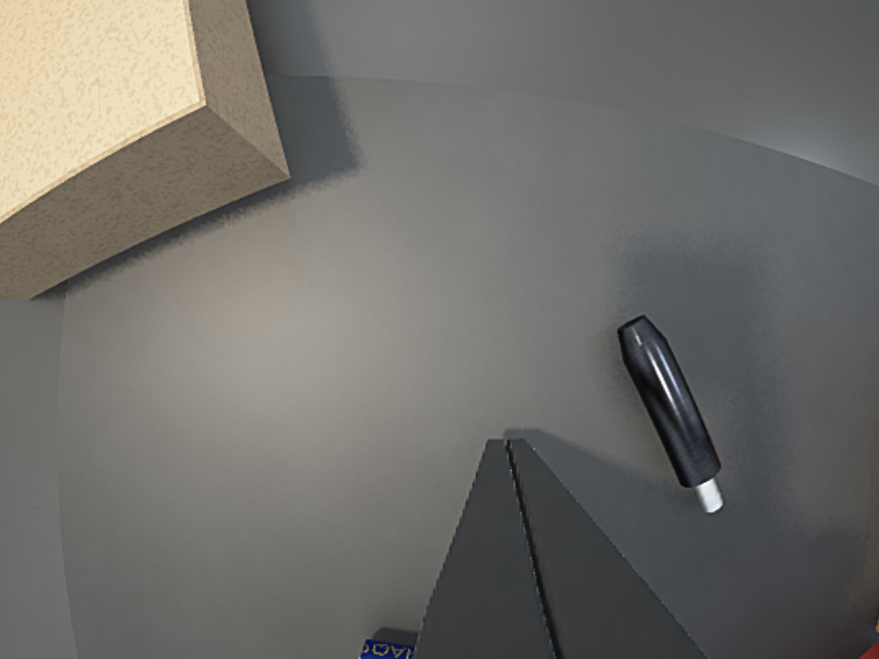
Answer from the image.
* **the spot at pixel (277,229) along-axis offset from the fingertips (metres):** 0.030
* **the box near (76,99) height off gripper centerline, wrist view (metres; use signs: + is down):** -0.078
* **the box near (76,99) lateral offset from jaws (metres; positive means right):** -0.084
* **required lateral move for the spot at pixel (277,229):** left
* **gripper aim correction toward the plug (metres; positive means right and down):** (+0.038, -0.011)
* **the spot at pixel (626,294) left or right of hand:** right
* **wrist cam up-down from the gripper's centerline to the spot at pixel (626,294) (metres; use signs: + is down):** -0.031
